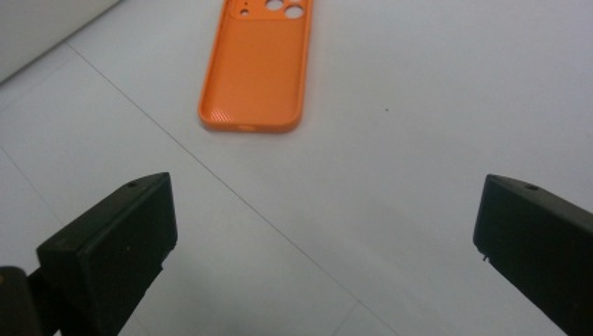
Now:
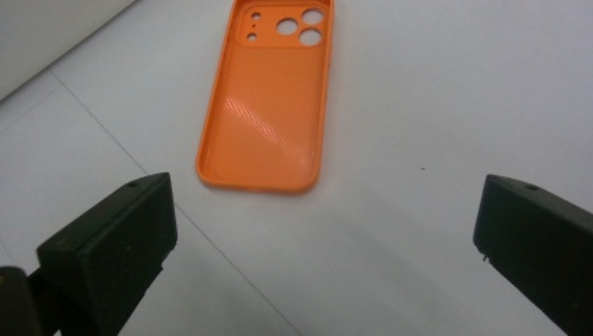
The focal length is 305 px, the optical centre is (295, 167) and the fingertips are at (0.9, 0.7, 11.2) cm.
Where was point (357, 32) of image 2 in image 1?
[333, 8]
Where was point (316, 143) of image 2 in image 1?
[298, 89]
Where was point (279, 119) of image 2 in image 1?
[267, 74]
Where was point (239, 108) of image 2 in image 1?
[234, 67]
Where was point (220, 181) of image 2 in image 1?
[218, 121]
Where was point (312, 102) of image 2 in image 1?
[295, 61]
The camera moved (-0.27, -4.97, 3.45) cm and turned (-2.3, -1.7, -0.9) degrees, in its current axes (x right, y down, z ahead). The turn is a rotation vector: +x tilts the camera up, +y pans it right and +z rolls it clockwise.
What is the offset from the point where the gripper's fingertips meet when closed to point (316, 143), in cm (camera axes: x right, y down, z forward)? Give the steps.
In image 1: (298, 89)
Lens distortion: small
With the camera's turn undone = (298, 89) rotated by (2.3, 1.7, 0.9) degrees = (308, 76)
Shift in y = 76 - 143 = -67 px
Pixels from centre = 76 - 167 = -91 px
Depth = (focal length * move down - pixels from centre * move ahead) / shift = (305 * (-4.97) - (-91) * 3.45) / (-67) = (-1515.85 - (-313.95)) / (-67) = -1201.9 / (-67) = 17.9 cm
Right of the camera = (x - centre x) * depth / focal length = (316 - 295) * 17.9 / 305 = 1.2 cm
Down from the camera = (y - centre y) * depth / focal length = (143 - 167) * 17.9 / 305 = -1.4 cm
From the fingertips = (right, down, depth) - fingertips = (1.2, -1.4, 17.9) - (0.9, 0.7, 11.2) = (0.3, -2.1, 6.7) cm
If I closed now, would that point be between the fingertips? no
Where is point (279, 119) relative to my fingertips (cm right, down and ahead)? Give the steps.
In image 1: (267, 74)
Lens distortion: small
With the camera's turn undone = (267, 74) rotated by (2.3, 1.7, 0.9) degrees = (277, 60)
Shift in y = 60 - 119 = -59 px
Pixels from centre = 60 - 167 = -107 px
Depth = (focal length * move down - pixels from centre * move ahead) / shift = (305 * (-4.97) - (-107) * 3.45) / (-59) = (-1515.85 - (-369.15)) / (-59) = -1146.7 / (-59) = 19.4 cm
Right of the camera = (x - centre x) * depth / focal length = (279 - 295) * 19.4 / 305 = -1.0 cm
Down from the camera = (y - centre y) * depth / focal length = (119 - 167) * 19.4 / 305 = -3.1 cm
From the fingertips = (right, down, depth) - fingertips = (-1.0, -3.1, 19.4) - (0.9, 0.7, 11.2) = (-1.9, -3.8, 8.2) cm
If I closed now, would that point be between the fingertips? no
